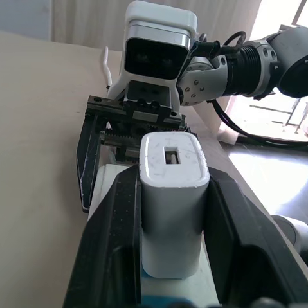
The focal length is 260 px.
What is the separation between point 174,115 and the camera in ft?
0.659

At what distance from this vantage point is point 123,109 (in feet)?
0.613

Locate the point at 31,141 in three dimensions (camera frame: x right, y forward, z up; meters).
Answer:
(-0.109, 0.221, 0.011)

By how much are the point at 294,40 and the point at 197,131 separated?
147 millimetres

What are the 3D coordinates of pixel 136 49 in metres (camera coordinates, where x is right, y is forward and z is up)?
(-0.012, 0.161, 0.067)

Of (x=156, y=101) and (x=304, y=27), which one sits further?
(x=304, y=27)

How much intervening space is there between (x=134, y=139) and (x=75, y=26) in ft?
3.869

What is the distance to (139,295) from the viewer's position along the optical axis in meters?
0.067

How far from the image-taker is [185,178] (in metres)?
0.081

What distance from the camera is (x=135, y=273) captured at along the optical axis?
6.2 centimetres

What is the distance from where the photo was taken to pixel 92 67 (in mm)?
471

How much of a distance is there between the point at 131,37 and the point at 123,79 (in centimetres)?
5.1

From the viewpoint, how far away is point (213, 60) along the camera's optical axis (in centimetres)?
27.5

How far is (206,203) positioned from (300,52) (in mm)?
267

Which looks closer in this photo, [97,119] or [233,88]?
[97,119]

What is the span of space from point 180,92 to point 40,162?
14.6 centimetres

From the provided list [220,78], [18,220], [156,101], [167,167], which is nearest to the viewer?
[167,167]

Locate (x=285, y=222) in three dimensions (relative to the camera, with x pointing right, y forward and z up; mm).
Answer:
(195, 378, -102)

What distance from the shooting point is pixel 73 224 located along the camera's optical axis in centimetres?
15.3

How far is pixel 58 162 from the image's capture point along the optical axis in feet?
0.666

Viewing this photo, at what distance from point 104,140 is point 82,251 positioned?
150mm

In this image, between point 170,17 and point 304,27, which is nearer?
point 170,17

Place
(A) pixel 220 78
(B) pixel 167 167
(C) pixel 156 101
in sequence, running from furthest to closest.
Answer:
(A) pixel 220 78, (C) pixel 156 101, (B) pixel 167 167
